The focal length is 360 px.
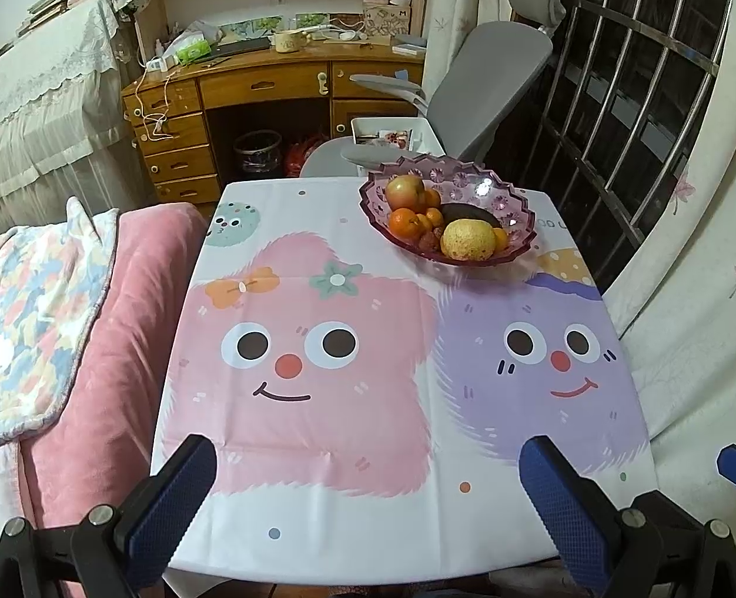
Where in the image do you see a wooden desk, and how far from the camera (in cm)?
(272, 85), 111.8 cm

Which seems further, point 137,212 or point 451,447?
point 137,212

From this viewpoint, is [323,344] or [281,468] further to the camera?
[323,344]

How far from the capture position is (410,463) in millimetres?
361

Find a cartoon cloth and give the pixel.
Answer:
(366, 361)

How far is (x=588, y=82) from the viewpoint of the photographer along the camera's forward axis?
628 millimetres

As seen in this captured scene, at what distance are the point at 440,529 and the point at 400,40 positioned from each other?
1.52m

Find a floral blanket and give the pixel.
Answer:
(2, 338)

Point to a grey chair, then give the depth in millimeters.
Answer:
[478, 73], 770 millimeters

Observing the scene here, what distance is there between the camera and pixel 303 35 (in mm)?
1052

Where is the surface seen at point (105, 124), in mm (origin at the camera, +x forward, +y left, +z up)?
(1057, 1048, 743)

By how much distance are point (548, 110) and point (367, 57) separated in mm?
632

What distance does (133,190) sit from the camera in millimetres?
1340

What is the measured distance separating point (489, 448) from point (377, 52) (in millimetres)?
1303

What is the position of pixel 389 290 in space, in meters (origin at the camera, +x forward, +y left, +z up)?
(0.505, -0.030, 0.012)

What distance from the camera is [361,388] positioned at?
1.356 ft

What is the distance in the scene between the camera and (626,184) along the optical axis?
572mm

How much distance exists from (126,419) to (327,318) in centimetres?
42.7

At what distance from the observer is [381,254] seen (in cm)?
54.7

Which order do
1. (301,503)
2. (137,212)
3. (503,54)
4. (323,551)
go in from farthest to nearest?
(137,212) > (503,54) > (301,503) > (323,551)

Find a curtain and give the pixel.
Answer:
(731, 267)

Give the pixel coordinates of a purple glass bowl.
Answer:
(516, 214)

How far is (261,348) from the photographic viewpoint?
17.39 inches
